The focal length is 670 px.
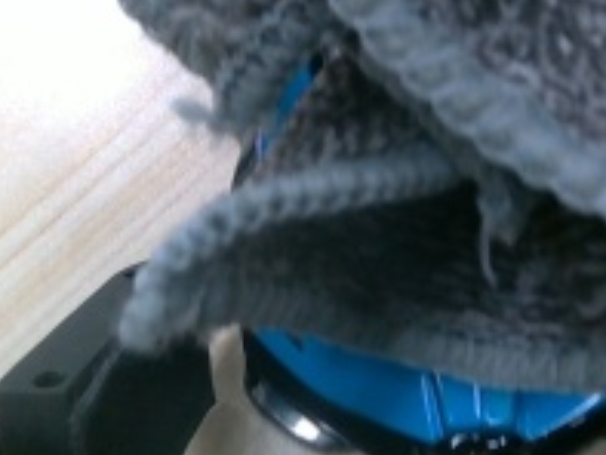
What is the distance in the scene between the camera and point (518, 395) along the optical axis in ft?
0.258

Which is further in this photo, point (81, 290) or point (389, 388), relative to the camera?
point (81, 290)

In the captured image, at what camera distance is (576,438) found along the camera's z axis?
0.285 feet

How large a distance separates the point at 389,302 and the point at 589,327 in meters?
0.019

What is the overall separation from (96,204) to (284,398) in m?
0.059

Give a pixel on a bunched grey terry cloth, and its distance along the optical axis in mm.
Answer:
(506, 109), 49 mm

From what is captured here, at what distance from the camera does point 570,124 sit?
5.1cm

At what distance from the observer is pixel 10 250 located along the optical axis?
0.128 meters

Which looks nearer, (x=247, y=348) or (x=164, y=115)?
(x=247, y=348)

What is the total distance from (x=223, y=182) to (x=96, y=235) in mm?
24

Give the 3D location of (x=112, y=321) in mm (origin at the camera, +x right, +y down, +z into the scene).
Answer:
(-20, 10, 75)

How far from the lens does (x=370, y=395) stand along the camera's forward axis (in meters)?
0.082

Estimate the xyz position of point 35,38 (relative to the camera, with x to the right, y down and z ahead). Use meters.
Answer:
(-0.058, -0.042, 0.157)

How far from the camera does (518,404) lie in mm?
78

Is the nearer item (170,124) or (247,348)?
(247,348)

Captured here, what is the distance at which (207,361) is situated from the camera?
3.47 inches

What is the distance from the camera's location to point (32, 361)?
0.223ft

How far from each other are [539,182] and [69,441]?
47mm
